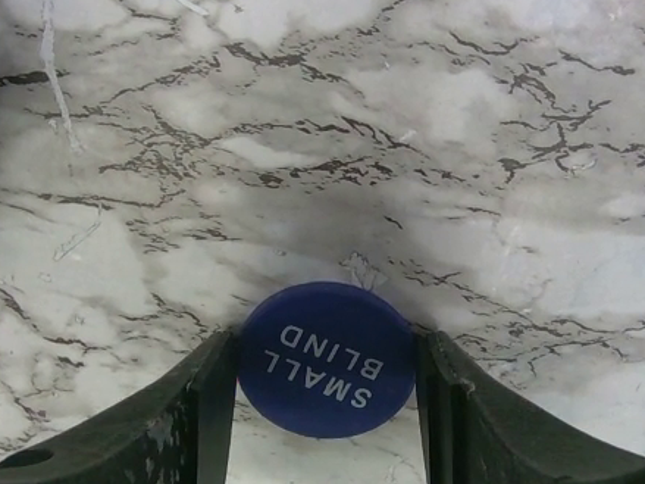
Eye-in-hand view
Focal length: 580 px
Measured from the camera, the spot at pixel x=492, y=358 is 14.9 centimeters away.
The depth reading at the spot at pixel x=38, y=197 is 14.0 centimeters.
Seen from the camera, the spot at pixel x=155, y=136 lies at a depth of 13.2 centimeters.
